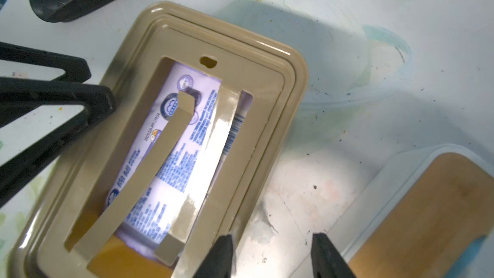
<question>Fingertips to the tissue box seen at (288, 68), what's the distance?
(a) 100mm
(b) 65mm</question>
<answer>a</answer>
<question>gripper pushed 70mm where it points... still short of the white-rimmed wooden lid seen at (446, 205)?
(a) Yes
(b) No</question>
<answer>b</answer>
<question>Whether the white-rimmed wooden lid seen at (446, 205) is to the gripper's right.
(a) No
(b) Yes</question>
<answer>b</answer>
